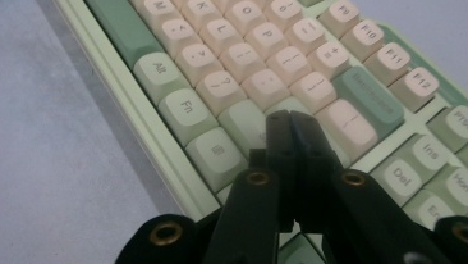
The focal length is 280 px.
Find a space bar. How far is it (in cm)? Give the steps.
Location: (132, 39)
Edges: (100, 22), (128, 3)
Span in the image = √((128 − 100)² + (22 − 3)²) = 34 px
Real span ≈ 1.7 cm
Distance from the camera = focal length × real span / span in the image = 280 × 1.7 / 34 = 14.0 cm
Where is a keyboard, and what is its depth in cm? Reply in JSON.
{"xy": [216, 48], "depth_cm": 13.7}
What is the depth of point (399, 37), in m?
0.162
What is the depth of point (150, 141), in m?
0.115
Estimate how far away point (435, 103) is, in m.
0.144
